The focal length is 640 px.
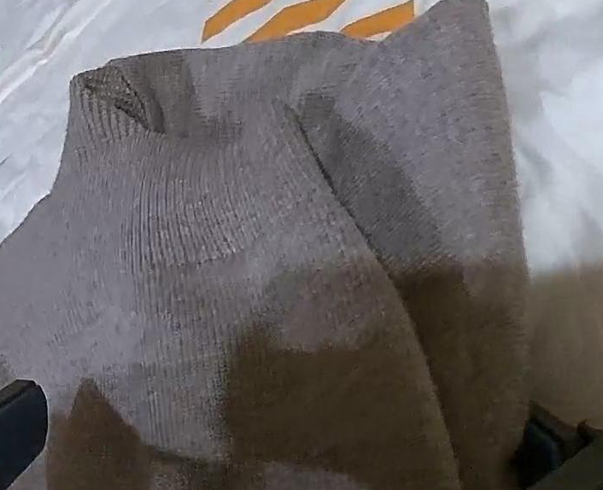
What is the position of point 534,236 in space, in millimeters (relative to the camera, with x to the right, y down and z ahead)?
(48, -2, 125)

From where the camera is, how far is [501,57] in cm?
15.1

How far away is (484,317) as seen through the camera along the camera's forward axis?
113 millimetres

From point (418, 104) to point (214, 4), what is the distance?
0.159 metres

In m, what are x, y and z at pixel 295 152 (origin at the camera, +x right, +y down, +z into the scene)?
(-0.001, -0.021, 0.141)

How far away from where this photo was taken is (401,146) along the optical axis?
0.449 ft

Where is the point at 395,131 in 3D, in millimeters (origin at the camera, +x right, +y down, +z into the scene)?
(21, -25, 140)

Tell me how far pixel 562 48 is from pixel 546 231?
0.048 m

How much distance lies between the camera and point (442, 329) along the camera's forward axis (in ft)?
0.383

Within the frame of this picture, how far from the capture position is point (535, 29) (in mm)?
146

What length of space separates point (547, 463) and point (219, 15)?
224 millimetres

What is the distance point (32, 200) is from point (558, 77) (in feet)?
0.859

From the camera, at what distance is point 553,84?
0.451ft

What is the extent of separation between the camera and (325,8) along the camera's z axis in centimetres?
21.2

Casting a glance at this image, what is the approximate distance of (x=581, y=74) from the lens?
0.435ft

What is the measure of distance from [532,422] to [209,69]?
0.149 m

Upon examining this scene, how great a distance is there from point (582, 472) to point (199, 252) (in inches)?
3.55

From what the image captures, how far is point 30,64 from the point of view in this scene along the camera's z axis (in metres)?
0.395

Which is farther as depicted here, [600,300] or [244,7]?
[244,7]
